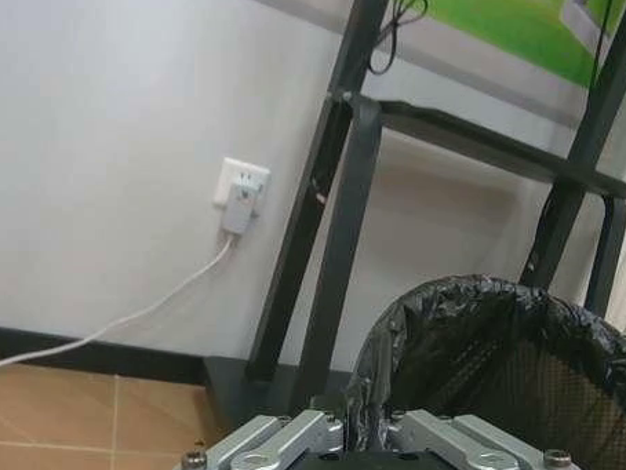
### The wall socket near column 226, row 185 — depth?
Roughly 0.967 m.

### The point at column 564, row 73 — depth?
Roughly 1.126 m.

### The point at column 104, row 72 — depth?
Roughly 0.879 m.

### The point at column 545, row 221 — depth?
Roughly 1.082 m.

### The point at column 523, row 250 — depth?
Roughly 1.202 m.

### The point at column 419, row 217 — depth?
Roughly 1.104 m.

